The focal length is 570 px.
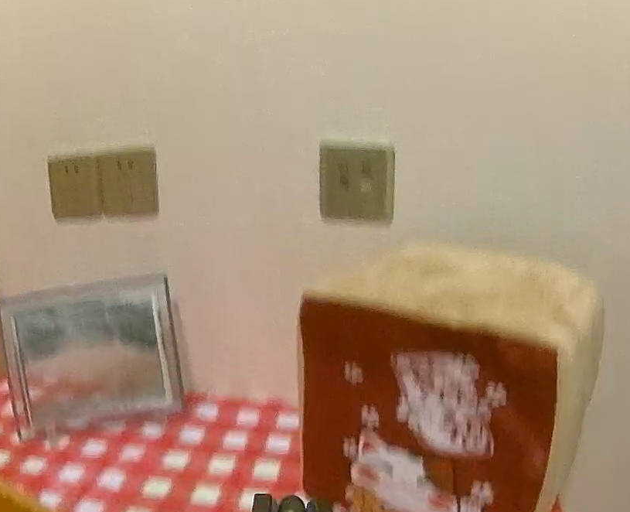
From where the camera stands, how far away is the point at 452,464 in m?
0.431

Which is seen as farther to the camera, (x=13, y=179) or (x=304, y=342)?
(x=13, y=179)

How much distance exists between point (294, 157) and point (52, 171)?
350 mm

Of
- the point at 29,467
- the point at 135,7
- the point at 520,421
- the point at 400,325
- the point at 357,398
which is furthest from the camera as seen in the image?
the point at 135,7

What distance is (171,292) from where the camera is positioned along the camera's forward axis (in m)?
0.758

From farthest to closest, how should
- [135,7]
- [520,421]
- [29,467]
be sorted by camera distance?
[135,7], [29,467], [520,421]

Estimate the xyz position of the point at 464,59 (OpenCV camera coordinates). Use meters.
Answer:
(0.168, -0.228, 0.618)

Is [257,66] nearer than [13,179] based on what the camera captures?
Yes

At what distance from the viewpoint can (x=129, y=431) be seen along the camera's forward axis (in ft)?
2.216

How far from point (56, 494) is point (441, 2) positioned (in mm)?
693

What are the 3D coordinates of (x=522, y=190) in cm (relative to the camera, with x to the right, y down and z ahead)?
(23.8, -8.2, 63.6)

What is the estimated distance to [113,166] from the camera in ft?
2.414

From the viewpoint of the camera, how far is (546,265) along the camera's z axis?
20.41 inches

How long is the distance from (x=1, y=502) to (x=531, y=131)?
0.652 meters

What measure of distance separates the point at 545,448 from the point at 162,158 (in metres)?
0.562

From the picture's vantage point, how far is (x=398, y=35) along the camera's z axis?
628 millimetres

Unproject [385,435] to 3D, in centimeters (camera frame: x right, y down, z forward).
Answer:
(6.1, 15.0, 47.0)

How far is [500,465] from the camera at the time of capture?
40.4 cm

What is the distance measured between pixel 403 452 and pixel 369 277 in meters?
0.153

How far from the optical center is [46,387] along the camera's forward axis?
0.649 m

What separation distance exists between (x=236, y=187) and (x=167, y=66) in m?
0.182

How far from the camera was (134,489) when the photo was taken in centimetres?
55.8

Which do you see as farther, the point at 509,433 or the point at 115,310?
the point at 115,310
